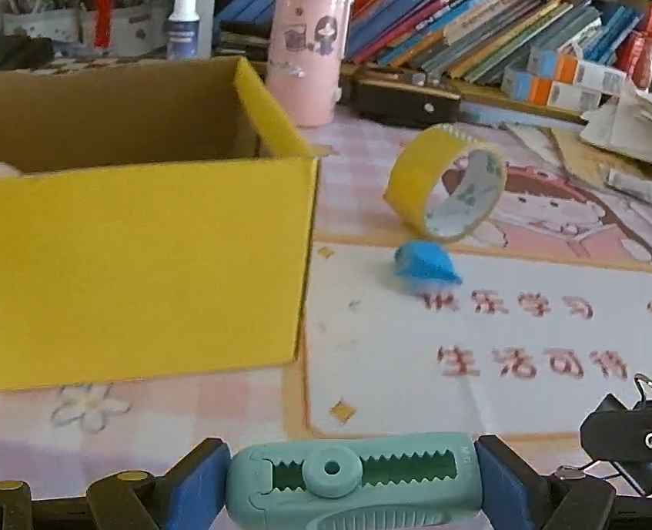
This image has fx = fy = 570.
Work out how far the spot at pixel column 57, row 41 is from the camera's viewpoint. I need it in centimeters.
Around 80.6 centimeters

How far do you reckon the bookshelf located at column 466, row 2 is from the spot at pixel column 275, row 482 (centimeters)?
Around 79.9 centimeters

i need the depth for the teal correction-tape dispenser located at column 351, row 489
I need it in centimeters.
Around 12.9 centimeters

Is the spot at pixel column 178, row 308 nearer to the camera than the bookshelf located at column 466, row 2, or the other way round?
The spot at pixel column 178, row 308

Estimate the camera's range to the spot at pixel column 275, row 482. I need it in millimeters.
Around 133 millimeters

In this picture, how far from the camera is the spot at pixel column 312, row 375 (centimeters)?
Around 30.6 centimeters

